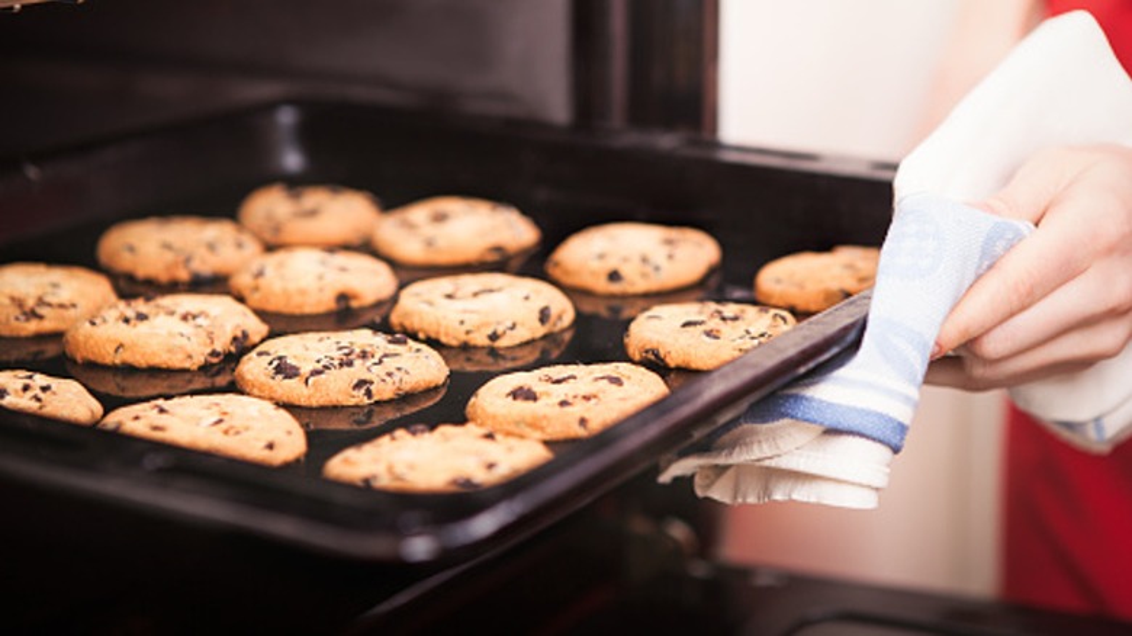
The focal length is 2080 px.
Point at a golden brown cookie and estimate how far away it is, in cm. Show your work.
Location: (436, 459)
Edges: (325, 465), (549, 453)
Apparent span = sqrt((549 - 325)^2 + (465 - 453)^2) = 224 px
Actual span ≈ 7.5 cm
Distance from the camera = focal length * actual span / apparent span = 2080 * 7.5 / 224 = 69.6 cm
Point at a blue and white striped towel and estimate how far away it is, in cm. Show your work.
Location: (859, 376)
Edges: (749, 501), (987, 214)
Apparent span = sqrt((987 - 749)^2 + (501 - 214)^2) = 373 px
Actual span ≈ 13.3 cm
Distance from the camera = focal length * actual span / apparent span = 2080 * 13.3 / 373 = 74.2 cm
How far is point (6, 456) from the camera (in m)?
0.645
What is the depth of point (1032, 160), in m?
0.819
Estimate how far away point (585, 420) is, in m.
0.747
